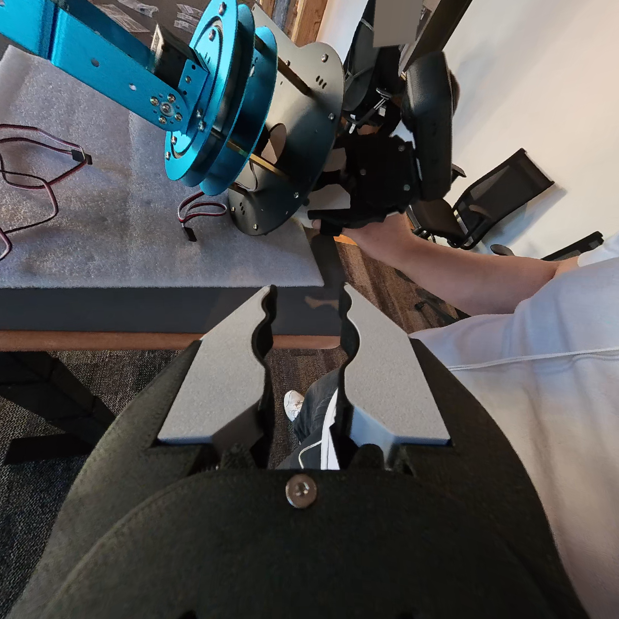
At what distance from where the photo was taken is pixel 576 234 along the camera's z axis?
1662mm

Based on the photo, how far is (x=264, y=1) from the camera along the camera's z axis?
11.642ft

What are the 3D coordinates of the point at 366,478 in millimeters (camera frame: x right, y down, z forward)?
(11, 34, 52)

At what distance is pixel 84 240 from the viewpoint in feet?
0.642

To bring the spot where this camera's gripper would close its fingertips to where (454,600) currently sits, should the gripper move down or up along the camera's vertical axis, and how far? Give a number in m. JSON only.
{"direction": "down", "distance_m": 0.057}

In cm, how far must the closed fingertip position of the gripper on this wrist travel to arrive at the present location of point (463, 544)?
12.5

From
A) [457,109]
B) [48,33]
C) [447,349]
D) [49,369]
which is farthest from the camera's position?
[457,109]

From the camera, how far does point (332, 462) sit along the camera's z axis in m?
0.289

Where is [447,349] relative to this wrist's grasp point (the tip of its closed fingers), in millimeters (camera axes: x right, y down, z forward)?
(140, 54, 109)

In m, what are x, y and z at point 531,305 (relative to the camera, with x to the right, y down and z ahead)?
(0.205, -0.003, 0.240)

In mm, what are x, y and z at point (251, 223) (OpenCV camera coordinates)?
(-55, -81, 244)

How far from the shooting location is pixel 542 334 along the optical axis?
213mm

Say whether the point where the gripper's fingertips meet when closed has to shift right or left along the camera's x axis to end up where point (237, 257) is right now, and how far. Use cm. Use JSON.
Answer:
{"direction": "left", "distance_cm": 6.8}

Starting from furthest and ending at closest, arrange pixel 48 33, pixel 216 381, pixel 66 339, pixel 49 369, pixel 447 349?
1. pixel 49 369
2. pixel 447 349
3. pixel 66 339
4. pixel 48 33
5. pixel 216 381

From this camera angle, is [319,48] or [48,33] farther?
[319,48]

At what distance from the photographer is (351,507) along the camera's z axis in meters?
0.048

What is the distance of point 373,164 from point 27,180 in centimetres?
28.5

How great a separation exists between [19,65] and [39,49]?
244mm

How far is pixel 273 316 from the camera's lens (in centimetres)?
13.3

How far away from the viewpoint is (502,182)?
1958mm

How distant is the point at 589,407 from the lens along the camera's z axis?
0.165 m

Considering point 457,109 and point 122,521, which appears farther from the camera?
point 457,109

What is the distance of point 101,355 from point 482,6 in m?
3.869

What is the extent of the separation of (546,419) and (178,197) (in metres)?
0.353

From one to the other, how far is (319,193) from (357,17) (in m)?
5.333

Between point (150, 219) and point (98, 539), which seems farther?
point (150, 219)

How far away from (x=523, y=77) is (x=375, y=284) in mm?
1903
